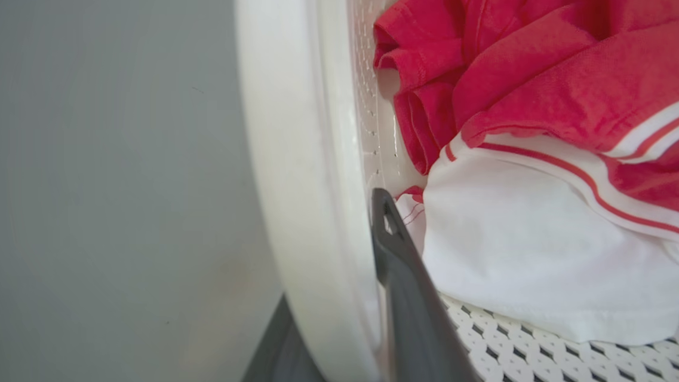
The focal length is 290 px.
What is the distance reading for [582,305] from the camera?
13.3cm

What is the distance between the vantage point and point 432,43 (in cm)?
13.8

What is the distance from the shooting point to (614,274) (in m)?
0.128

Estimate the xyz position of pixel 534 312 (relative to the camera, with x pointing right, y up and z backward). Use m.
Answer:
(0.097, -0.060, -0.140)

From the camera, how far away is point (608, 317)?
0.130 m

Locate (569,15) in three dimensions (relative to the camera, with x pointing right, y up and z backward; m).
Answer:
(0.093, 0.071, -0.109)

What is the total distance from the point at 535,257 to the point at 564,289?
1.9 centimetres

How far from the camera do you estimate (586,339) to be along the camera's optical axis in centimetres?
13.1

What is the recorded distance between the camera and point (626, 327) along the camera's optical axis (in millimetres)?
128

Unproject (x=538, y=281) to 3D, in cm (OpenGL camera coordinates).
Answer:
(9.9, -4.5, -14.1)

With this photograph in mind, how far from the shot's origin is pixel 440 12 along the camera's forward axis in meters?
0.134

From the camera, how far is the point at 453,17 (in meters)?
0.134

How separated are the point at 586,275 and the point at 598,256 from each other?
0.011 metres

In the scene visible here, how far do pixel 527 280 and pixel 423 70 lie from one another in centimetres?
11.7

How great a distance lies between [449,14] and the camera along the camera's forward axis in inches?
5.28
